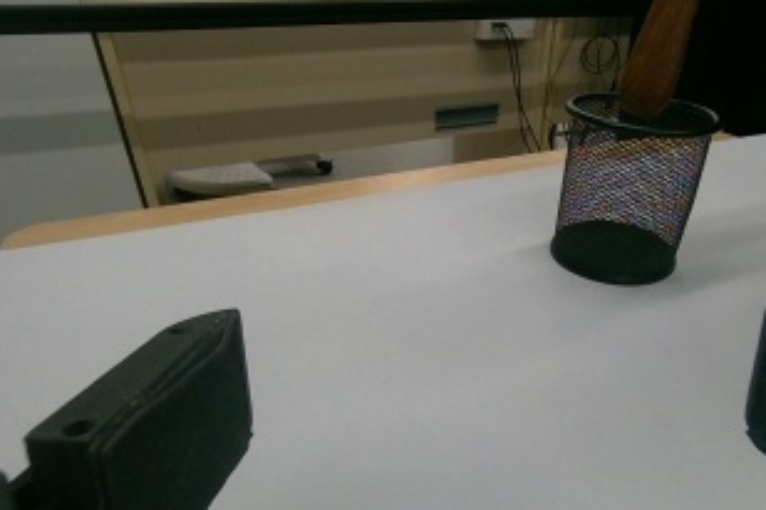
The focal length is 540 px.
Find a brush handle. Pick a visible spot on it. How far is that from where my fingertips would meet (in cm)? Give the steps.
Where the fingertips would meet: at (485, 333), depth ≈ 11.4 cm
Brush handle: at (655, 60), depth ≈ 31.9 cm
Ahead = object depth - fingertip depth = 31.9 - 11.4 = 20.5 cm
Right of the fingertips ≈ 11.9 cm
Down from the fingertips ≈ -14.9 cm
Distance = √(ahead² + right² + down²) = √(20.5² + 11.9² + (-14.9)²) = 28.0 cm
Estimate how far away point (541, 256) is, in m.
0.368
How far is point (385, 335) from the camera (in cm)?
28.9
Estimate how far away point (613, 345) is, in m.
0.284
